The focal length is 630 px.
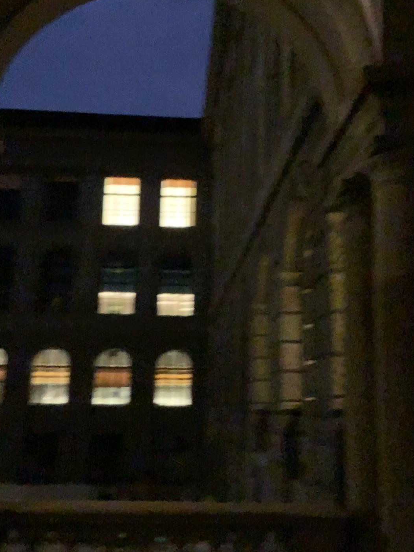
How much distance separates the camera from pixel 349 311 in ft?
13.9

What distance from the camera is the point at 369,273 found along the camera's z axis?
363 cm

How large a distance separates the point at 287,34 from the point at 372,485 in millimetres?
3314

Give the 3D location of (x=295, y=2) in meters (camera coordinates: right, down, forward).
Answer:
(0.63, -1.95, 4.45)

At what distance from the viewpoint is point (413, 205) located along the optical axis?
12.0 ft

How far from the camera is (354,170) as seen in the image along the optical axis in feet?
12.9

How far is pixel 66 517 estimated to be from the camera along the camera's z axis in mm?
3814

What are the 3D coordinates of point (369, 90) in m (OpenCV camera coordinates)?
(0.99, -1.13, 3.82)

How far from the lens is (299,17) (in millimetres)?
4562

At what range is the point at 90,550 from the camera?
3.85m

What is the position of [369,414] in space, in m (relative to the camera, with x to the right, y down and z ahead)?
(0.97, 0.83, 3.79)

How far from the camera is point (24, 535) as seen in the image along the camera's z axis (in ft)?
12.5

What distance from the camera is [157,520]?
3834 millimetres
